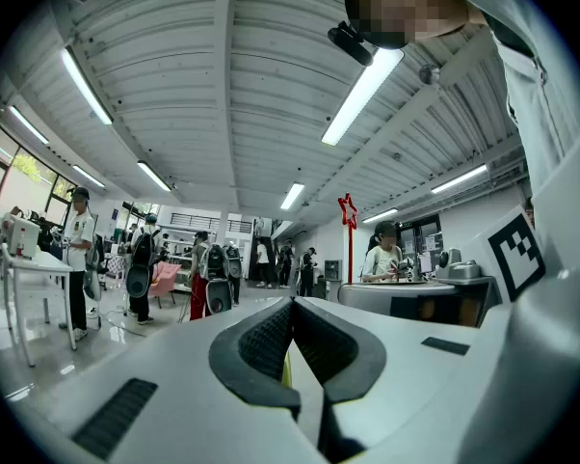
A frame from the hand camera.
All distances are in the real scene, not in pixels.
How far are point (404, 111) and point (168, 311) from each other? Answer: 522 centimetres
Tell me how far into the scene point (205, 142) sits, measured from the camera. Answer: 210 centimetres
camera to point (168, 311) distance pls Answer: 228 centimetres
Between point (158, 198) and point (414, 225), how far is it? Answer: 951 centimetres
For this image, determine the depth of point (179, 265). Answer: 305 centimetres
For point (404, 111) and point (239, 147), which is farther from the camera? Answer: point (239, 147)
